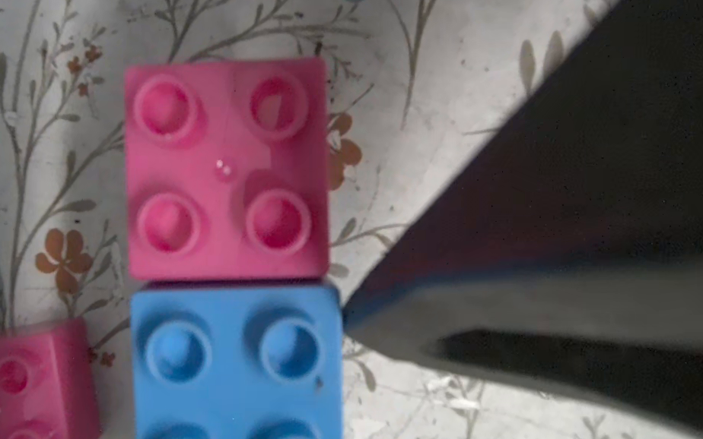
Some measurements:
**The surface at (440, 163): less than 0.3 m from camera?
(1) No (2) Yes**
(2)

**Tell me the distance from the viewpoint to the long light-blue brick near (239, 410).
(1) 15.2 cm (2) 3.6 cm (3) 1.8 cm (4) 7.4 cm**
(4)

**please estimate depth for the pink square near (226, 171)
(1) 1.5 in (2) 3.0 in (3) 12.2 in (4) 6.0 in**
(2)

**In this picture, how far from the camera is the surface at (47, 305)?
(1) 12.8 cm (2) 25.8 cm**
(1)

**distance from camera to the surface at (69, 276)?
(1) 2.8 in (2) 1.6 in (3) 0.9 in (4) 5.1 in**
(4)

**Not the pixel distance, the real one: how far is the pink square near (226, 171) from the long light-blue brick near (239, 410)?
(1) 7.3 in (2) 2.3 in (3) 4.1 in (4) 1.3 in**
(4)

